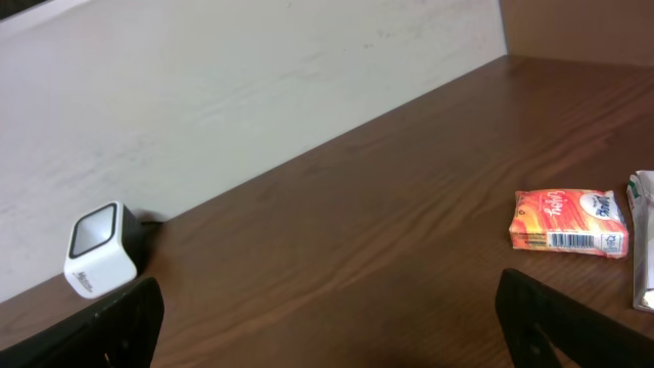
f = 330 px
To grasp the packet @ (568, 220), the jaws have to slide right.
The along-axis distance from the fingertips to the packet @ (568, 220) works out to 0.150m.
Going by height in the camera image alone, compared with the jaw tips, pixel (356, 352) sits lower.
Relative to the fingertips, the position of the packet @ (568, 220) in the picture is higher.
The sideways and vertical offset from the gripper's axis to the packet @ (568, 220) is 0.189m right and 0.061m down.
